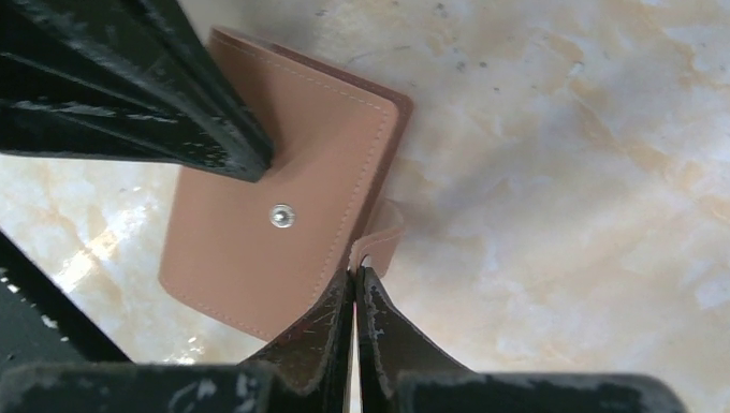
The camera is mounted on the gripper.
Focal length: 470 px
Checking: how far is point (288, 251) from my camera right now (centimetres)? It's 17.0 centimetres away.
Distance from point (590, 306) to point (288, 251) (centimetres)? Estimated: 12.5 centimetres.
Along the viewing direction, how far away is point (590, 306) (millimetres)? 189 millimetres, roughly.
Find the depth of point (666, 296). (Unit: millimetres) I'd say 182 millimetres.
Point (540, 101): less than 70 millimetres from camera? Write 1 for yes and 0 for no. 0
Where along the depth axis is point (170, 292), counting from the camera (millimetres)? Point (170, 292) sits about 186 millimetres away.
